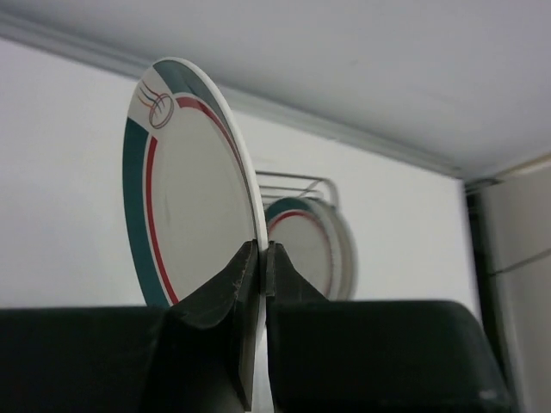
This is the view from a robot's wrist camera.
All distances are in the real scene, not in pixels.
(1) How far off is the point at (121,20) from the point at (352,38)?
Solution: 38 centimetres.
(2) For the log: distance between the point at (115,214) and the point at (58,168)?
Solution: 10 centimetres.
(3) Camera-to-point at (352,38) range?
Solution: 57 centimetres.
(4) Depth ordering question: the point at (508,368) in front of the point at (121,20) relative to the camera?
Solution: No.
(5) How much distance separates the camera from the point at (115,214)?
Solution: 50 centimetres.
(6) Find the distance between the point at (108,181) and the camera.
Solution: 51 centimetres.
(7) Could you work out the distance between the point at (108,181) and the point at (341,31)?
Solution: 45 centimetres.
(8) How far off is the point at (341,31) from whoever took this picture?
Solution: 56 centimetres.
